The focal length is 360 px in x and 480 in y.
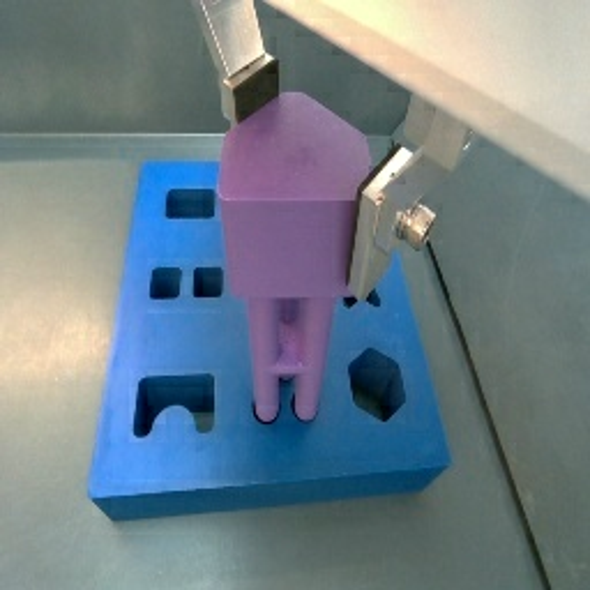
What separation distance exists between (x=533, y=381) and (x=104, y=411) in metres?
0.32

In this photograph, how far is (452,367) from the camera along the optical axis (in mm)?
329

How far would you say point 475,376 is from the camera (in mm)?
327

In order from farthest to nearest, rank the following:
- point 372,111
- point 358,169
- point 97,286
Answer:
point 372,111
point 97,286
point 358,169

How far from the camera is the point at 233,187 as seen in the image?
126 mm

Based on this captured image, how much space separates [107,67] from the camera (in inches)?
15.45

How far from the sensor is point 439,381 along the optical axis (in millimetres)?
321

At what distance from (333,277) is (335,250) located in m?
0.01

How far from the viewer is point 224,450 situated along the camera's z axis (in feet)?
0.74

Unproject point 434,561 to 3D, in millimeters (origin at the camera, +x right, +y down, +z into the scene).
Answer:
(104, 143, 254)

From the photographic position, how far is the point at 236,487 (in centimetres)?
21.9

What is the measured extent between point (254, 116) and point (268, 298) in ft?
0.19

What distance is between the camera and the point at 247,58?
141mm

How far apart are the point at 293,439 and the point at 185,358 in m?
0.09

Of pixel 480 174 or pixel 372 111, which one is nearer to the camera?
pixel 480 174

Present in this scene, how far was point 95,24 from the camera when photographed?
0.37m

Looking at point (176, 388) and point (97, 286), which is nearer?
point (176, 388)

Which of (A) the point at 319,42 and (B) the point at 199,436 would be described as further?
(A) the point at 319,42

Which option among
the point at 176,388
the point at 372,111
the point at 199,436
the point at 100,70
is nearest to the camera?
the point at 199,436

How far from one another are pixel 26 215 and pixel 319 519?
35.7cm

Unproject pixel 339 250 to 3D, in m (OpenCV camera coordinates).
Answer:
(0.019, -0.013, 0.136)

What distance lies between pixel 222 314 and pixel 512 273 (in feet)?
0.84

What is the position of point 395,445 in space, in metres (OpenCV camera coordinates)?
(0.071, 0.075, 0.238)
